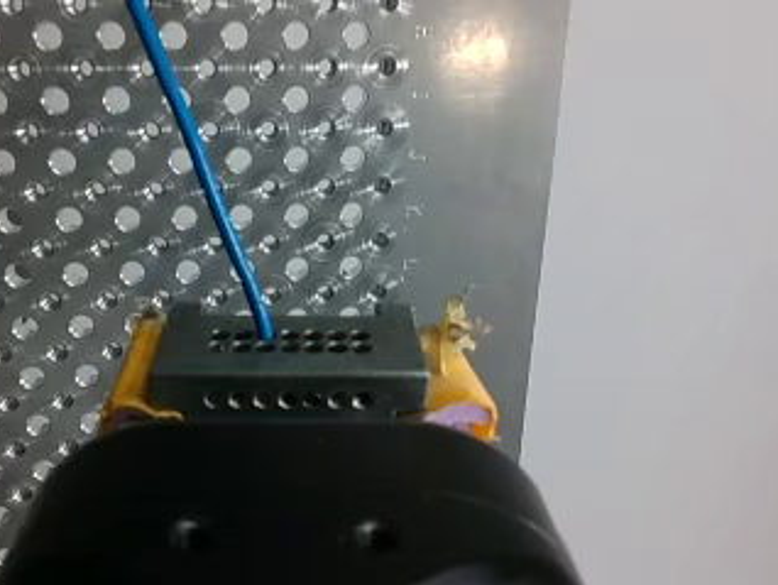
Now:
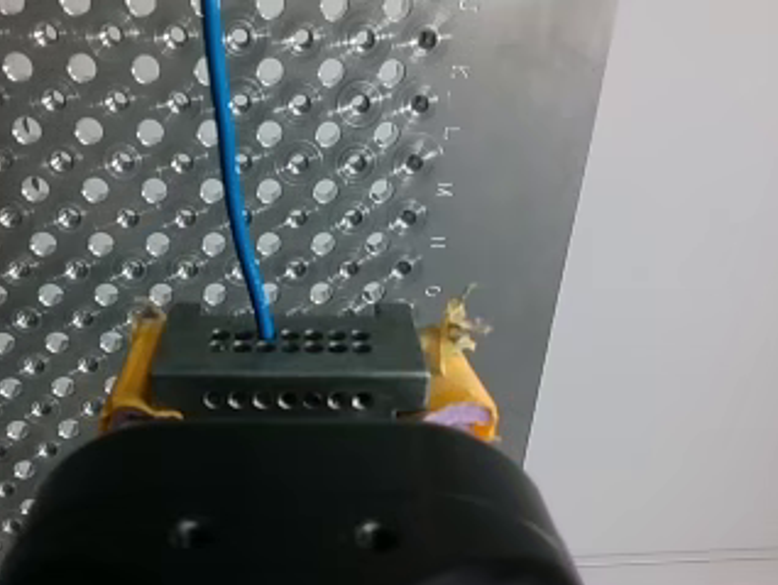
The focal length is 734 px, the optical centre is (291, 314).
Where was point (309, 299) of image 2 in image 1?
hidden
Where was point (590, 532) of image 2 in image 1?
out of view
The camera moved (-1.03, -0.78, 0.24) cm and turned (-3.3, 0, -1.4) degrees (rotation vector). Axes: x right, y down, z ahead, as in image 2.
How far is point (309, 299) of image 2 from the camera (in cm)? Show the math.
Match in image 1: hidden, so can't triangulate
Depth by eye ≈ 31.1 cm
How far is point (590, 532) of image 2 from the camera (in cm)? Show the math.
Match in image 1: out of view, so can't triangulate
Depth by eye ≈ 42.7 cm
